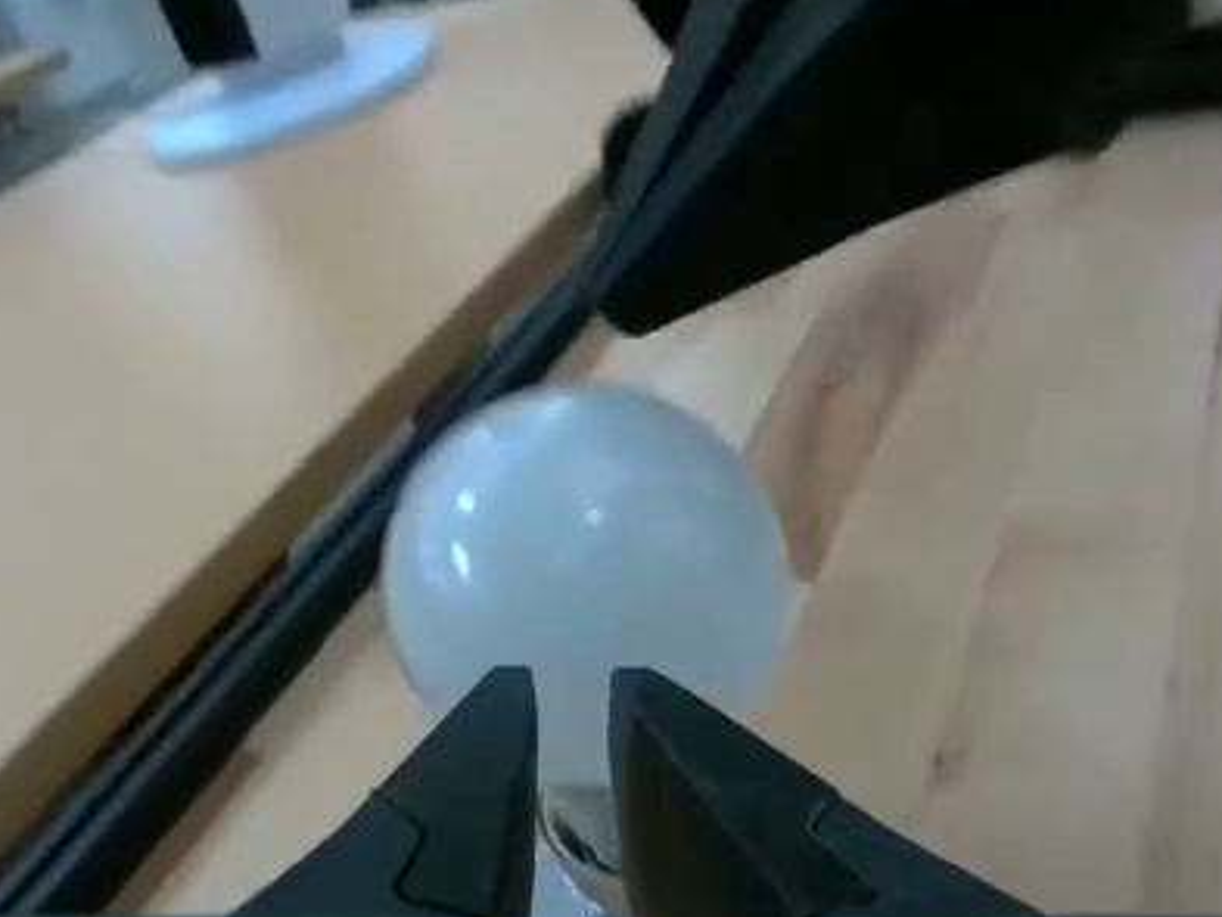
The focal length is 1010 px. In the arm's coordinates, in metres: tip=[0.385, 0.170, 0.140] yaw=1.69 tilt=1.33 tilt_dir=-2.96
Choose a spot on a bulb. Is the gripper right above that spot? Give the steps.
Bulb: pixel (586, 548)
Spot straight below the gripper: below the image
Offset right in the image ≈ 0.004 m
Offset up in the image ≈ 0.022 m
Image right, in the arm's axes = (cos(yaw), sin(yaw)) = (cos(1.69), sin(1.69)) = (-0.119, 0.993)
Image up, in the arm's axes = (-sin(yaw), cos(yaw)) = (-0.993, -0.119)
Move = offset right × image right + offset up × image up = 0.004 × (-0.119, 0.993) + 0.022 × (-0.993, -0.119) = (-0.022, 0.001) m
Target = tip + move = (0.385, 0.170) + (-0.022, 0.001) = (0.363, 0.171) m
Length of the move = √((-0.022)² + 0.001²) = 0.022 m
Lined up (within 0.02 m)? 0.022 ≥ 0.02, so no
